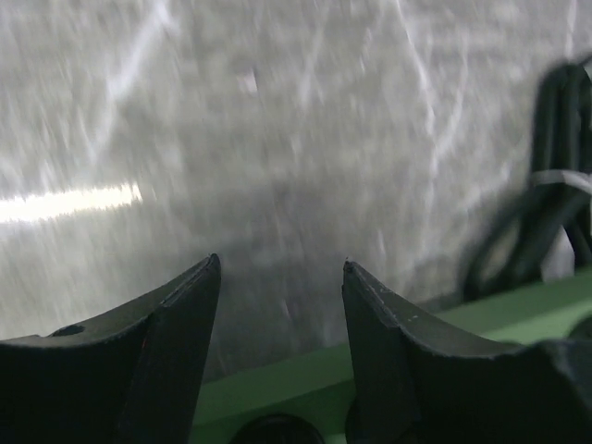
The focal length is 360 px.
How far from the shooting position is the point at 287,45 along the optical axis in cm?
16.2

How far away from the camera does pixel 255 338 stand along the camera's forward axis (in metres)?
0.160

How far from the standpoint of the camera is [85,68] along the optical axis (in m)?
0.137

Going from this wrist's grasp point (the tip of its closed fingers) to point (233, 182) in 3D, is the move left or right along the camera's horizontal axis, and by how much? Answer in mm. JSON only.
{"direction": "left", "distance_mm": 20}

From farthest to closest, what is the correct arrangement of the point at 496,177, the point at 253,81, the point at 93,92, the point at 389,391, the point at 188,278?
the point at 496,177 > the point at 253,81 > the point at 93,92 > the point at 188,278 > the point at 389,391

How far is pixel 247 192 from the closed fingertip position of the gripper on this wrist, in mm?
36

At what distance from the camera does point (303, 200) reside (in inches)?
6.55

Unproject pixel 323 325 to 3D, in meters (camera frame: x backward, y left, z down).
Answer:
(-0.171, -0.013, 0.047)

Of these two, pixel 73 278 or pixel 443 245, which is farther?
pixel 443 245

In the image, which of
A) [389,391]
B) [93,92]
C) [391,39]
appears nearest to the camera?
[389,391]

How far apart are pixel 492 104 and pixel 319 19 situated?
0.358 feet

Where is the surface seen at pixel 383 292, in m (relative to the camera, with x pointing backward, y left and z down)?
(-0.107, -0.026, 0.020)

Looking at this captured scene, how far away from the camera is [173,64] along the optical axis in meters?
0.147

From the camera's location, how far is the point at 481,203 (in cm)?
20.1

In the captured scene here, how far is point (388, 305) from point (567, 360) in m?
0.064

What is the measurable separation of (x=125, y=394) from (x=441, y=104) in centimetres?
19.0

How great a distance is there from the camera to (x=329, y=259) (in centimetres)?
17.1

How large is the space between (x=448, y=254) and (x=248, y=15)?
153mm

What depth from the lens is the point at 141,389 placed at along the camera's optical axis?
75 mm

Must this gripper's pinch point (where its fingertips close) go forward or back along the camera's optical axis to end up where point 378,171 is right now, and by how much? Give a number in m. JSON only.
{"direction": "forward", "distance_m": 0.030}

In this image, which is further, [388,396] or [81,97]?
[81,97]

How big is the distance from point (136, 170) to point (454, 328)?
12.5 cm

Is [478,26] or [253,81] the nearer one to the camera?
[253,81]

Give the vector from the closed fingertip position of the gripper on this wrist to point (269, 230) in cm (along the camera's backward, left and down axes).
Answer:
(-1.2, 0.5, -1.5)

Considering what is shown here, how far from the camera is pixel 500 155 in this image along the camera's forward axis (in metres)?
0.204

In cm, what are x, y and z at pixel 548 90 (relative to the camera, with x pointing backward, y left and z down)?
(-21.3, -15.1, -8.0)

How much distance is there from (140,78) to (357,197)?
10.7 centimetres
